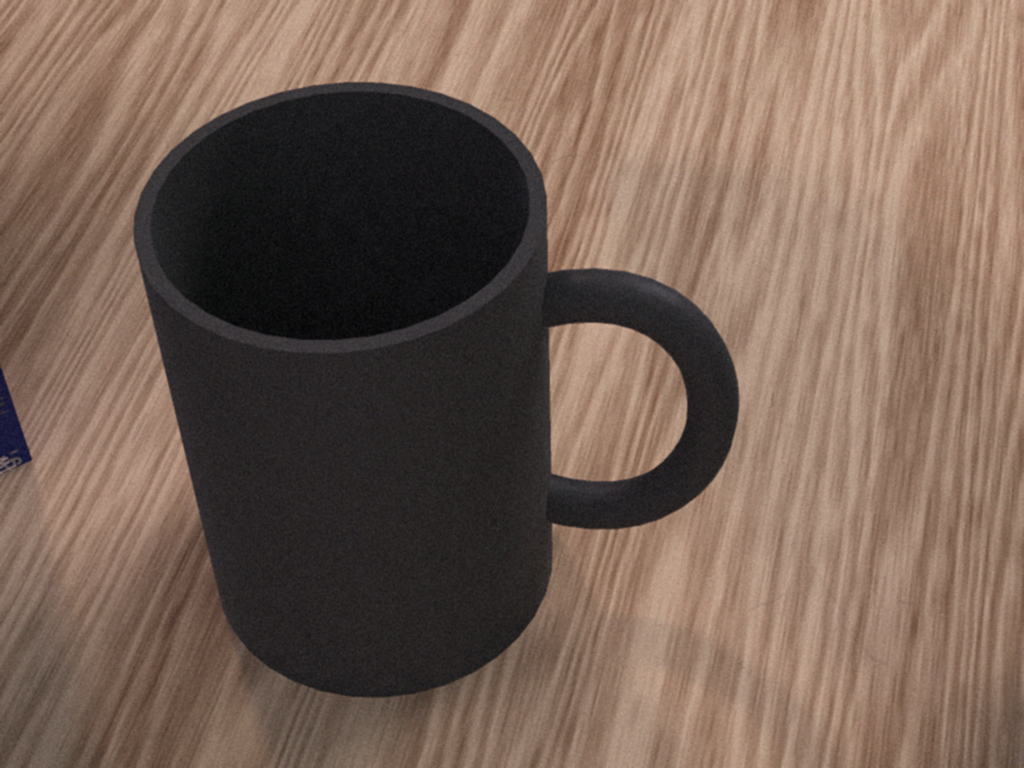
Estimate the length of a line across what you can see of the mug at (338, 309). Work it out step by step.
Real span: about 11.9 cm
Endpoints: (195, 131), (550, 574)
Span in the image = sqrt((550 - 195)^2 + (574 - 131)^2) = 568 px
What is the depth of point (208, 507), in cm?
34.2
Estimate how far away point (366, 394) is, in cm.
29.8
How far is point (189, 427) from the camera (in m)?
0.326
